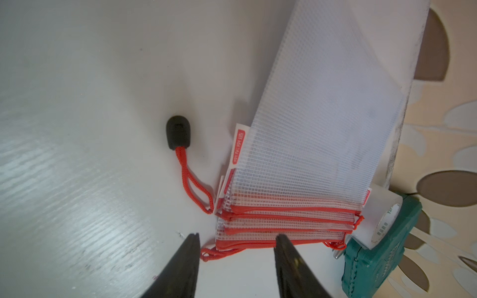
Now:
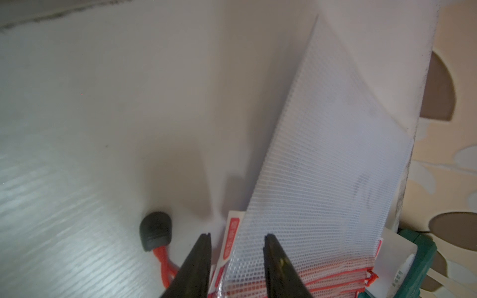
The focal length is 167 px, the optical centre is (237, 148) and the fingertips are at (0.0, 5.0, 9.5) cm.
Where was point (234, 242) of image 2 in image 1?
[241, 152]
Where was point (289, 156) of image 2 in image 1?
[287, 89]
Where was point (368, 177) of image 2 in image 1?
[360, 127]
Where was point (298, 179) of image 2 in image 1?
[294, 114]
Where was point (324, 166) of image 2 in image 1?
[319, 104]
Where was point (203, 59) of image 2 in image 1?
out of view
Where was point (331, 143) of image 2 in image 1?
[326, 83]
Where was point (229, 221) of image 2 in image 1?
[237, 132]
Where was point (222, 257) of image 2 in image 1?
[231, 162]
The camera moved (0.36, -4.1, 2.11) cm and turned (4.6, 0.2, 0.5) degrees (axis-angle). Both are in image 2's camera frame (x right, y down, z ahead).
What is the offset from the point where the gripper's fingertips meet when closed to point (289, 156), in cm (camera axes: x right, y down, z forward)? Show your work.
Match in image 1: (287, 89)
Lens distortion: small, but non-square pixels can throw off triangulation
Depth ≈ 11.8 cm
Right of the camera = (x − centre x) × depth ÷ focal length = (289 − 237) × 11.8 ÷ 167 = 3.7 cm
Down from the camera = (y − centre y) × depth ÷ focal length = (156 − 148) × 11.8 ÷ 167 = 0.6 cm
From the fingertips = (right, down, depth) − fingertips = (3.7, 0.6, 11.8) − (0.0, 5.0, 9.5) = (3.7, -4.4, 2.3) cm
Between the fingers? no
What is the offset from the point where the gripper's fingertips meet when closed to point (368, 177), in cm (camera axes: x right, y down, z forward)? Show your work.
Match in image 1: (360, 127)
Lens distortion: small, but non-square pixels can throw off triangulation
Depth ≈ 19.2 cm
Right of the camera = (x − centre x) × depth ÷ focal length = (368 − 237) × 19.2 ÷ 167 = 15.1 cm
Down from the camera = (y − centre y) × depth ÷ focal length = (177 − 148) × 19.2 ÷ 167 = 3.3 cm
From the fingertips = (right, down, depth) − fingertips = (15.1, 3.3, 19.2) − (0.0, 5.0, 9.5) = (15.1, -1.7, 9.7) cm
Between the fingers? no
